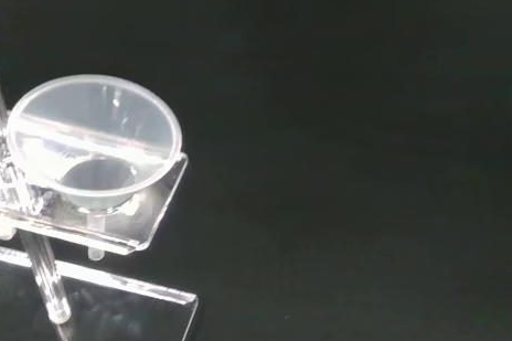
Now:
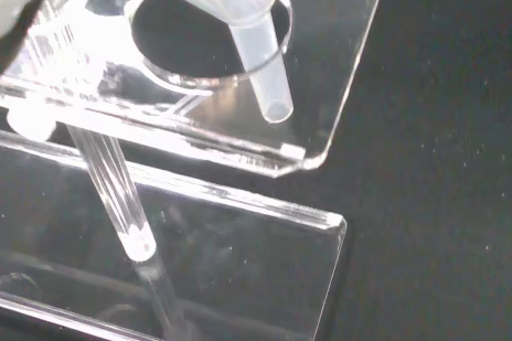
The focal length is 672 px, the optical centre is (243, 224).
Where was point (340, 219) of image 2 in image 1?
[194, 297]
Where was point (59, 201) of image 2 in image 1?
[5, 286]
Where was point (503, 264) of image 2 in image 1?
[293, 324]
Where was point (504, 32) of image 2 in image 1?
[307, 181]
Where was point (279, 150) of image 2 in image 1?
[125, 241]
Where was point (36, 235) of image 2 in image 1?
out of view
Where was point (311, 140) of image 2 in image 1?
[140, 237]
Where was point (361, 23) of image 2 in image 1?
[169, 184]
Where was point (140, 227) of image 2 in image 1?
[60, 300]
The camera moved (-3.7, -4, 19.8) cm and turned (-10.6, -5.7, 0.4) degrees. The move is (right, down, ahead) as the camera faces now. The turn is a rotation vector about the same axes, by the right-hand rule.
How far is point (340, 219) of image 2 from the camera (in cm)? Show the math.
In image 1: (194, 297)
Lens distortion: small
Without the rotation = (194, 297) rotated by (10.6, 5.7, -0.4) degrees = (261, 172)
Shift in x = 261 − 340 = -79 px
Pixels from centre = 261 − 243 = 18 px
Depth = (focal length × move right − pixels from centre × move ahead) / shift = (672 × (-3.7) − 18 × 19.8) / (-79) = (-2486.4 − 356.4) / (-79) = -2842.8 / (-79) = 36.0 cm
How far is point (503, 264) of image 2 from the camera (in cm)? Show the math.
In image 1: (293, 324)
Lens distortion: small
Without the rotation = (293, 324) rotated by (10.6, 5.7, -0.4) degrees = (361, 199)
Shift in x = 361 − 503 = -142 px
Pixels from centre = 361 − 243 = 118 px
Depth = (focal length × move right − pixels from centre × move ahead) / shift = (672 × (-3.7) − 118 × 19.8) / (-142) = (-2486.4 − 2336.4) / (-142) = -4822.8 / (-142) = 34.0 cm
